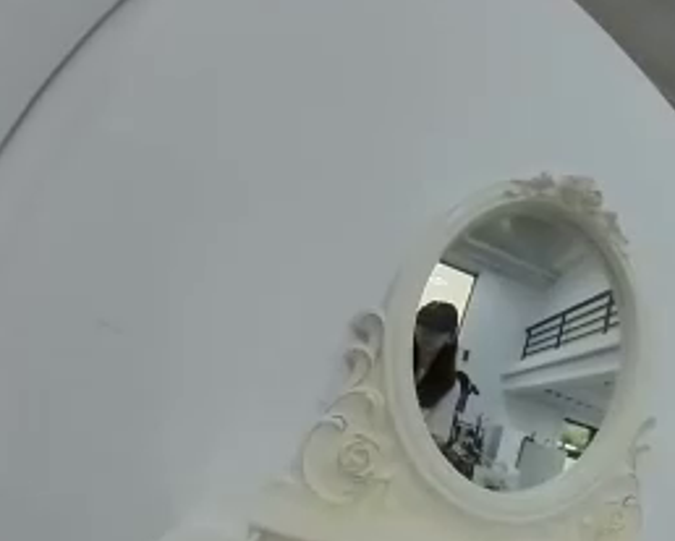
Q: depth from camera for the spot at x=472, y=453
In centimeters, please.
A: 60.8cm
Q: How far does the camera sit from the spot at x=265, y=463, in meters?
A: 0.619m
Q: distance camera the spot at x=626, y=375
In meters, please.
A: 0.635m
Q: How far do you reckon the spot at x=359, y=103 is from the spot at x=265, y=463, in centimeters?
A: 71.9cm
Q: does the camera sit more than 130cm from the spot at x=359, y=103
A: No
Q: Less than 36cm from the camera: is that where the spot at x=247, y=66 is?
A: No
